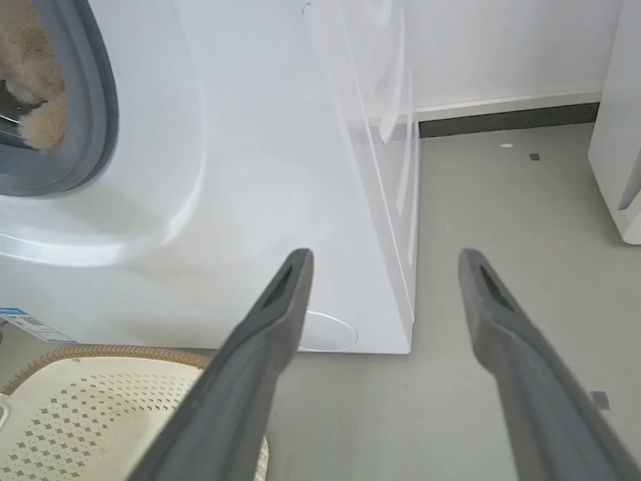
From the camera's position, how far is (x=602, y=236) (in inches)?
19.57

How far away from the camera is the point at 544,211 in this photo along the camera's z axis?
563 mm

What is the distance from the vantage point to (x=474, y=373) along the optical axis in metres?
0.433

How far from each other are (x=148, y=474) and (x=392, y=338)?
1.280 ft

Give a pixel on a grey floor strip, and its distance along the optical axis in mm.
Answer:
(500, 220), 581 mm

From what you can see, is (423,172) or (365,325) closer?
(365,325)

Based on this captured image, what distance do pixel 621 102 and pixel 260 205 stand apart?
491 mm

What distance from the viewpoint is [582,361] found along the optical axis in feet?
1.311

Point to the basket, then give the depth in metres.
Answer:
(92, 421), 0.512 metres

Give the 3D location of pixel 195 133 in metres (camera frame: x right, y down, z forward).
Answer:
(-0.086, -0.075, 0.270)

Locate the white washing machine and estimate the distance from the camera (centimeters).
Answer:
(240, 161), 25.7 centimeters

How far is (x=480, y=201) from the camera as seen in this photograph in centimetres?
62.5

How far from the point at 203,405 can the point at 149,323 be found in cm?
49.5

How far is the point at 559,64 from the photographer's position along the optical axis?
59.5 cm

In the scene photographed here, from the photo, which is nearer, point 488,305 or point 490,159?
point 488,305

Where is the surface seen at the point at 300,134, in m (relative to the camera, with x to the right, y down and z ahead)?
(-0.012, -0.065, 0.229)

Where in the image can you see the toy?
(3, 57)

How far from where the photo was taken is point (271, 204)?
28.4 cm

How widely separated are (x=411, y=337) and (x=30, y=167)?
421 mm

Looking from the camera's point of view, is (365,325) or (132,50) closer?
(132,50)

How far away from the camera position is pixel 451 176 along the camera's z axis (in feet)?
2.261
